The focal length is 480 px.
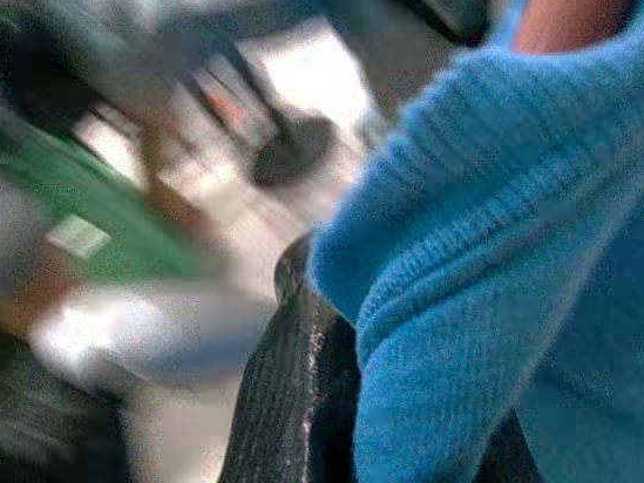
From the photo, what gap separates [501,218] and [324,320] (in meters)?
0.027

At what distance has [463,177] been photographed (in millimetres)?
55

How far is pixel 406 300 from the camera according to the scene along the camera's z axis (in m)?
0.055

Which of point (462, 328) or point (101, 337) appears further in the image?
point (101, 337)

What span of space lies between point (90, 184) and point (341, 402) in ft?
3.080

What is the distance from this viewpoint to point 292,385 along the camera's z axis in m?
0.061

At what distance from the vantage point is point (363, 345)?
61 mm

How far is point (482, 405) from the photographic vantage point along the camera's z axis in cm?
5.5

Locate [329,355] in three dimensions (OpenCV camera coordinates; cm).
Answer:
(0.1, 1.5, 6.4)

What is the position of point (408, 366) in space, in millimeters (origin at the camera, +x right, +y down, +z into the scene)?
(10, 14, 55)

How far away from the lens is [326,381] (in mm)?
61

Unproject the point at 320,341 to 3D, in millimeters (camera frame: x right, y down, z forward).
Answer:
(0, 13, 64)

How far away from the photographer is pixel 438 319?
54 millimetres

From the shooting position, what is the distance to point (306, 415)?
0.057 metres

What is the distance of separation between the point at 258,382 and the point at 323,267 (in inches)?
0.69

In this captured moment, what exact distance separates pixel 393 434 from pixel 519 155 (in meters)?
0.035

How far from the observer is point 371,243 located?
0.060 metres

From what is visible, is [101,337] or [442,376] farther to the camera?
[101,337]

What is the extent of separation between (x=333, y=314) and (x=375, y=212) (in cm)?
1.8
